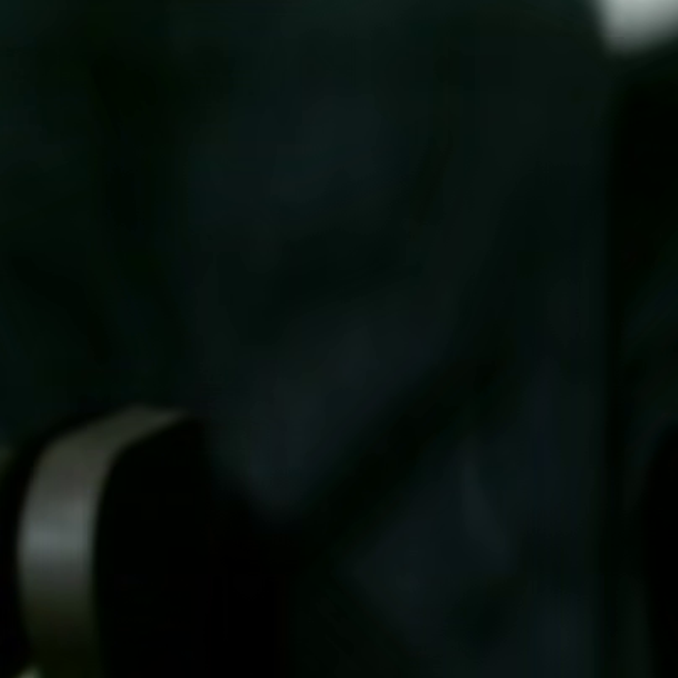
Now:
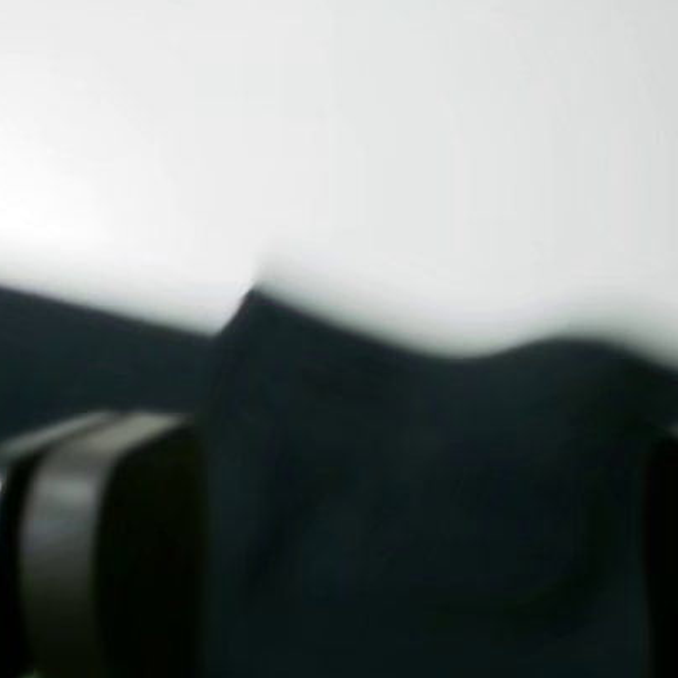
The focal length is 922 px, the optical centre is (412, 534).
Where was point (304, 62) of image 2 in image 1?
out of view
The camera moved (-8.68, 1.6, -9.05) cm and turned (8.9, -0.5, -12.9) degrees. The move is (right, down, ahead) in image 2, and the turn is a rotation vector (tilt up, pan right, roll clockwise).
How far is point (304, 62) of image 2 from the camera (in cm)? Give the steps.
Match in image 1: out of view, so can't triangulate
Depth by eye ≈ 29.5 cm
